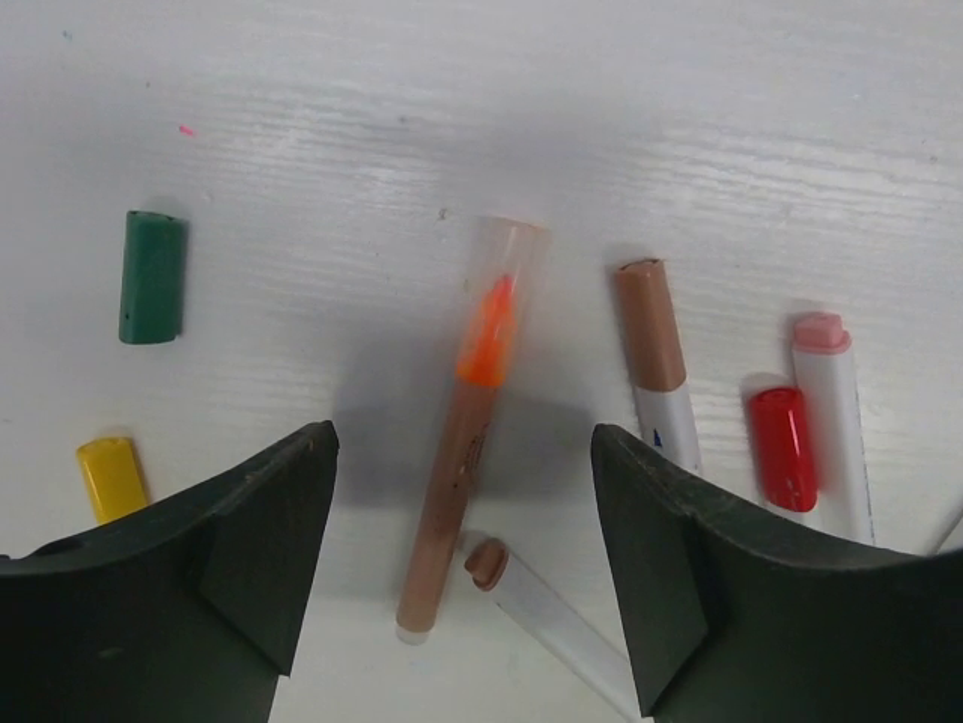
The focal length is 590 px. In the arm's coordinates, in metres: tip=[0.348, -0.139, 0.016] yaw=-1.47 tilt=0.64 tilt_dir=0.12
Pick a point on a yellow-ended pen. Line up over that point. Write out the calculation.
Yellow-ended pen: at (109, 463)
Where the gripper would land: (462, 434)
Gap right in the picture ≈ -0.093 m
Gap up in the picture ≈ -0.008 m
Picture right, in the arm's axes = (cos(yaw), sin(yaw)) = (cos(-1.47), sin(-1.47)) = (0.101, -0.995)
Picture up, in the arm's axes = (-sin(yaw), cos(yaw)) = (0.995, 0.101)
Move = gap right × picture right + gap up × picture up = -0.093 × (0.101, -0.995) + (-0.008) × (0.995, 0.101) = (-0.017, 0.092) m
Goal = tip + move = (0.348, -0.139) + (-0.017, 0.092) = (0.331, -0.047) m
Distance to move = √((-0.017)² + 0.092²) = 0.094 m
Lined up before moving (within 0.02 m)? 0.094 ≥ 0.02, so no
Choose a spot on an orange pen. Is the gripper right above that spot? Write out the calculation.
Orange pen: at (516, 241)
Where the gripper would land: (462, 434)
Gap right in the picture ≈ 0.014 m
Gap up in the picture ≈ 0.047 m
Picture right, in the arm's axes = (cos(yaw), sin(yaw)) = (cos(-1.47), sin(-1.47)) = (0.101, -0.995)
Picture up, in the arm's axes = (-sin(yaw), cos(yaw)) = (0.995, 0.101)
Move = gap right × picture right + gap up × picture up = 0.014 × (0.101, -0.995) + 0.047 × (0.995, 0.101) = (0.048, -0.009) m
Goal = tip + move = (0.348, -0.139) + (0.048, -0.009) = (0.396, -0.148) m
Distance to move = √(0.048² + (-0.009)²) = 0.049 m
Lined up (within 0.02 m)? 0.049 ≥ 0.02, so no
